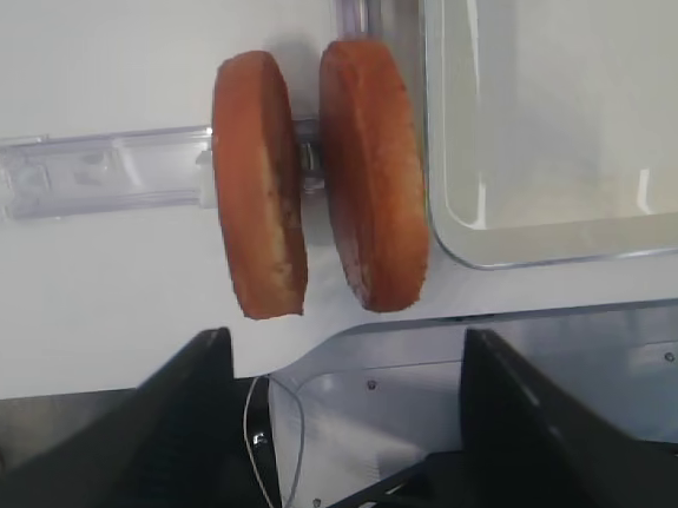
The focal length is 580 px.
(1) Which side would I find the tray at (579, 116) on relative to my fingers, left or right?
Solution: right
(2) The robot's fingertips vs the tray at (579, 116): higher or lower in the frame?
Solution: lower
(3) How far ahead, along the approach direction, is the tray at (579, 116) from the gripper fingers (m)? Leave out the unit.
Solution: 0.157
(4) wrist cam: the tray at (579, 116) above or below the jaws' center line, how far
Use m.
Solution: up 0.018
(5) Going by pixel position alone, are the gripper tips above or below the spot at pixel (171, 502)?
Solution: above
